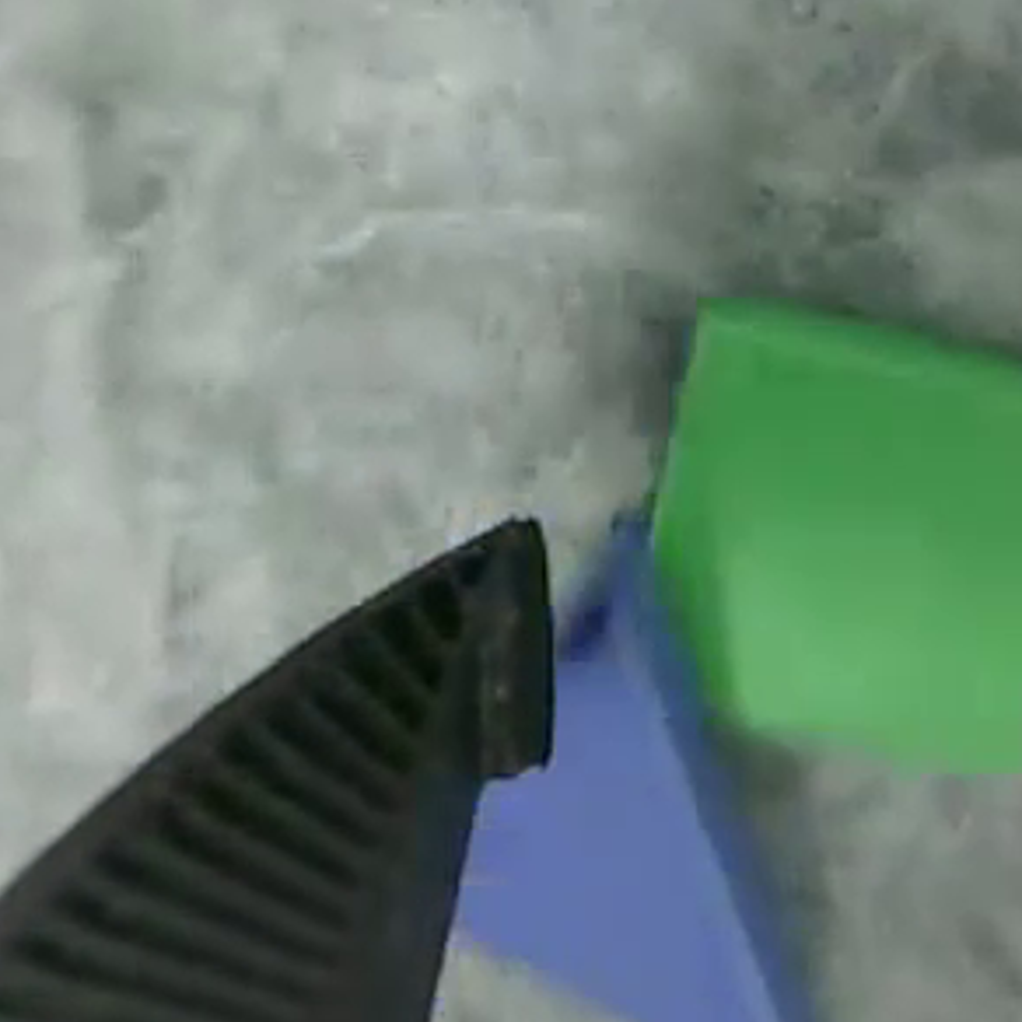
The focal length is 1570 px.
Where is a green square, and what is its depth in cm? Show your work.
Location: (887, 502)
Opposite edges: (834, 742), (928, 340)
Size in the image = √((928 − 834)² + (742 − 340)²) = 413 px
Physical size ≈ 3.6 cm
Distance from the camera = focal length × physical size ÷ size in the image = 1570 × 3.6 ÷ 413 = 13.7 cm
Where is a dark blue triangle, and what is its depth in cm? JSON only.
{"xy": [614, 876], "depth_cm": 13.7}
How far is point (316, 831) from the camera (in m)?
0.094
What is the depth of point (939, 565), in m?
0.132
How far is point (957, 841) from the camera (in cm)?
15.2
